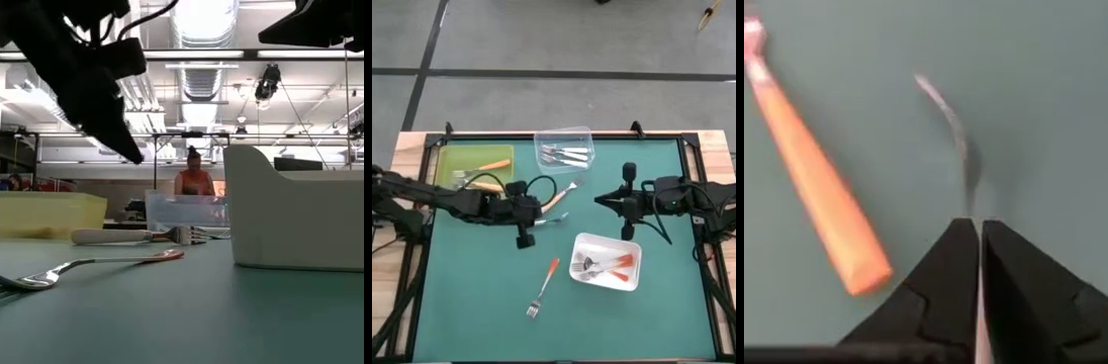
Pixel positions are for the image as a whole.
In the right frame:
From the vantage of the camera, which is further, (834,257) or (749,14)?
(749,14)

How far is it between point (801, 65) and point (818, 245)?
0.091 metres

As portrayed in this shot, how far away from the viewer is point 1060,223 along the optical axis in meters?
0.203

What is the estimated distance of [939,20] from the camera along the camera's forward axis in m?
0.242

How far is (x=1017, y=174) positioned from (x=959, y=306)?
149 millimetres

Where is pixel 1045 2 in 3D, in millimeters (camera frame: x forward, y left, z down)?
(233, -56, -84)

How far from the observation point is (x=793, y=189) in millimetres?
230

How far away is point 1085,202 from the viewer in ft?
0.667

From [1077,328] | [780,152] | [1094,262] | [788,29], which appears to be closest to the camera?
[1077,328]

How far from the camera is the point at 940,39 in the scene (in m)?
0.238

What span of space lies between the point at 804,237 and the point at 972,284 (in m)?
0.159

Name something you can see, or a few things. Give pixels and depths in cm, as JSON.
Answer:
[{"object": "white-handled fork", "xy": [958, 132], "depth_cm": 22.0}, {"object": "tabletop", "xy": [1100, 181], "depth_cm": 20.5}]

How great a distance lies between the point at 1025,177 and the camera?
8.30 inches

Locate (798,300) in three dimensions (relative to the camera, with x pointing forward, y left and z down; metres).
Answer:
(0.215, 0.053, 0.049)

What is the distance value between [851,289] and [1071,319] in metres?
0.144

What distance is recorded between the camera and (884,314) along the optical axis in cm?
6.6

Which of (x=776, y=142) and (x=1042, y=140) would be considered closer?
(x=1042, y=140)

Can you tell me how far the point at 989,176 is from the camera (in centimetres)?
21.4
